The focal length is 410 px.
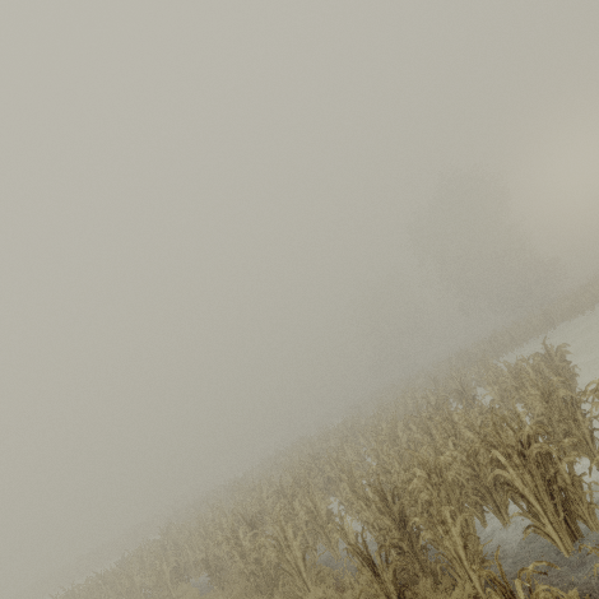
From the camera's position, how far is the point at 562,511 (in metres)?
5.38

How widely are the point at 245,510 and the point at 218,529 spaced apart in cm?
156

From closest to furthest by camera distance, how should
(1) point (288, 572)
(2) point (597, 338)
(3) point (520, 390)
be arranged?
(1) point (288, 572)
(3) point (520, 390)
(2) point (597, 338)

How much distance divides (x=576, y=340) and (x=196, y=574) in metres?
20.8

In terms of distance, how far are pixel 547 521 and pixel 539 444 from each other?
1.08 m

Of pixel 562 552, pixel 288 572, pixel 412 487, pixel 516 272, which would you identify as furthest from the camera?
pixel 516 272

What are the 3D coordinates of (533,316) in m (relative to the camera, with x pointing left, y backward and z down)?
(-16.84, -27.80, 1.34)

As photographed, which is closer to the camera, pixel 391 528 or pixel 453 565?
pixel 453 565

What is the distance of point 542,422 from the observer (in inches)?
335

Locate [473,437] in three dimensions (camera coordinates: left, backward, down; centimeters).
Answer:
(-338, -739, 270)

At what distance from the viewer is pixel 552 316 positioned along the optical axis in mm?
28416

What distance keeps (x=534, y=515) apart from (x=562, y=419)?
89.3 inches

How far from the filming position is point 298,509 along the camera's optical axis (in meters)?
9.77

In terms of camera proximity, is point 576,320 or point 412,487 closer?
point 412,487

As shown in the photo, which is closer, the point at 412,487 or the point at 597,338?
the point at 412,487

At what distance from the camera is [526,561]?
5491mm
